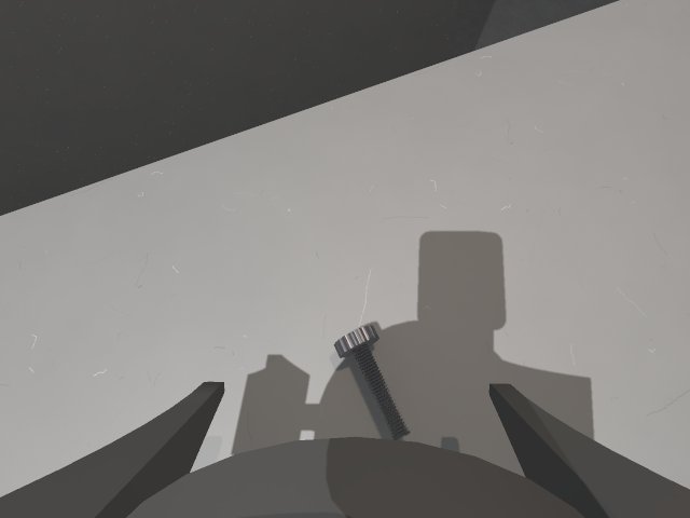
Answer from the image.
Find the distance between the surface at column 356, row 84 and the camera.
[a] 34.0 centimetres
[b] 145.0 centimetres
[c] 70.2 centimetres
c
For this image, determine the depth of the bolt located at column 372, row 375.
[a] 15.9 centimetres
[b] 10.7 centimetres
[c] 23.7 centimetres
a
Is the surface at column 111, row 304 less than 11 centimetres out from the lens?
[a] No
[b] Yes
a
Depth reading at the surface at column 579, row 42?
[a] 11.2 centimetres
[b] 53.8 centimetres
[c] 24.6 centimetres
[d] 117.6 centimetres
c
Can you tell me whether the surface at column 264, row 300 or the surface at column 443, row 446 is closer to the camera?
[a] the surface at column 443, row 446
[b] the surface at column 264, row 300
a
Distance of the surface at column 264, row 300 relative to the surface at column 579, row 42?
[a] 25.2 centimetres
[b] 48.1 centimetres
a
